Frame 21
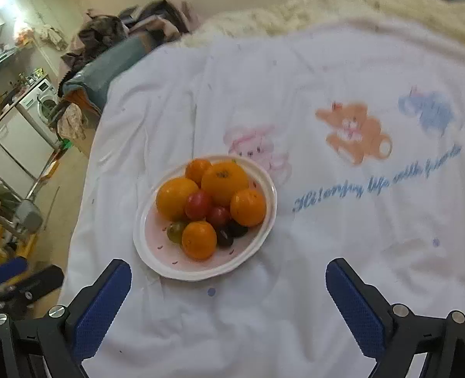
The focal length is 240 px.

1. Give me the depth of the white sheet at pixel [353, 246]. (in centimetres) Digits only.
22.1
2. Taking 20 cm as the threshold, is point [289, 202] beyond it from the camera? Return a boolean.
true
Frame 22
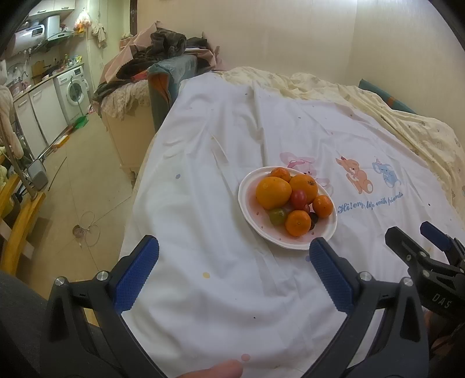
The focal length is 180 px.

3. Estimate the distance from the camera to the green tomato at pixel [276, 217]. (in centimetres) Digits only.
29.1
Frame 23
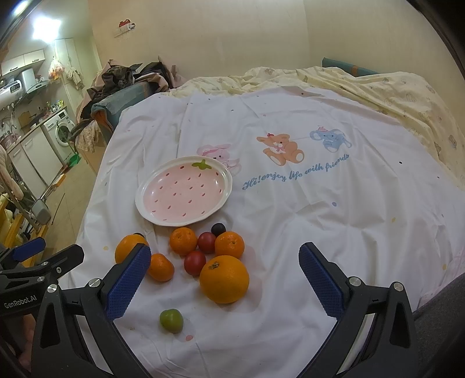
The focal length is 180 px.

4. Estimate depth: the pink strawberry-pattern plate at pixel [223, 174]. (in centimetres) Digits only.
36.9
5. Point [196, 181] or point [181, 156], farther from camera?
point [181, 156]
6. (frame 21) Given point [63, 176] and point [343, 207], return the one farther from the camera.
point [63, 176]
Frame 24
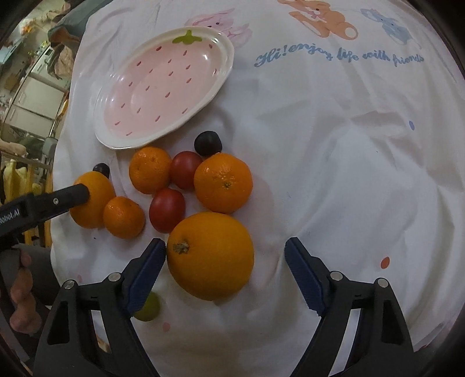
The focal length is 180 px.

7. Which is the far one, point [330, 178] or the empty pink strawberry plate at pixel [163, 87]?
empty pink strawberry plate at pixel [163, 87]
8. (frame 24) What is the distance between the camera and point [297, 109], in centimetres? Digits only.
12.7
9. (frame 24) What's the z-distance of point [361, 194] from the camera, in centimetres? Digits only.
10.5
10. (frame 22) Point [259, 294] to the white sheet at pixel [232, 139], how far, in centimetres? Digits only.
35.5
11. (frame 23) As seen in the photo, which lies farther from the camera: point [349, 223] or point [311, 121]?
point [311, 121]
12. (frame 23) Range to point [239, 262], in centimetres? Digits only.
20.6
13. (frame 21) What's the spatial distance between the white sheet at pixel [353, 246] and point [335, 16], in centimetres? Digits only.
92.0
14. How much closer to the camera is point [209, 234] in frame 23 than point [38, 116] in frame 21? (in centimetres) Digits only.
161.6
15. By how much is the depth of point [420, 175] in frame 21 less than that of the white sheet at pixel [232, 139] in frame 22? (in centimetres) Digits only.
21.1
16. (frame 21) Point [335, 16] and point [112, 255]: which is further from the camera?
point [335, 16]
